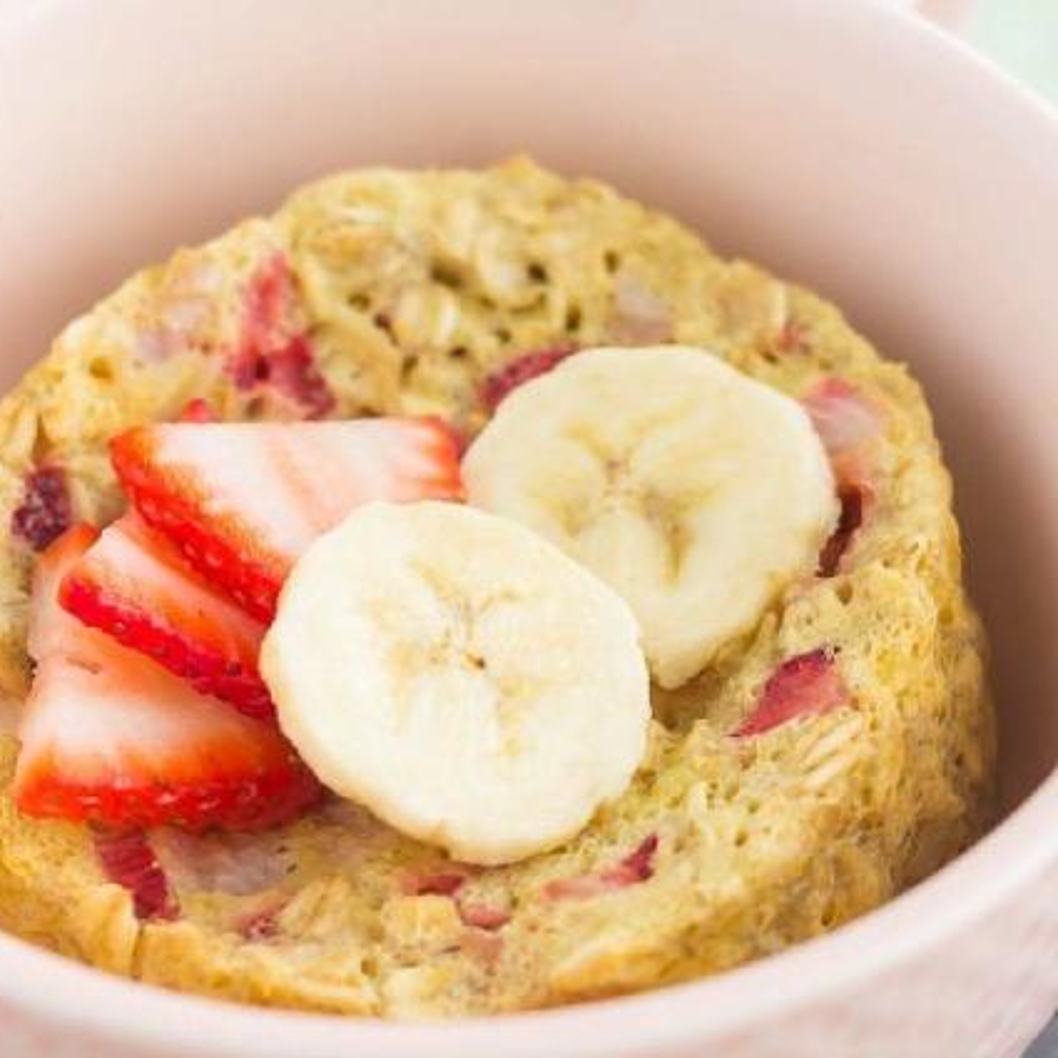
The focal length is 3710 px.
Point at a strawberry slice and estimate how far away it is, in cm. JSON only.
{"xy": [275, 489], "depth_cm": 29.2}
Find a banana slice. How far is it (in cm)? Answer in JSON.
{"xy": [456, 678], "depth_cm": 28.0}
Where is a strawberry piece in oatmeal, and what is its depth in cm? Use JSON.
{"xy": [795, 693], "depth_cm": 28.1}
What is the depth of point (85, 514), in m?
0.301
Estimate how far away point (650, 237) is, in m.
0.321
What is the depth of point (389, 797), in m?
0.273
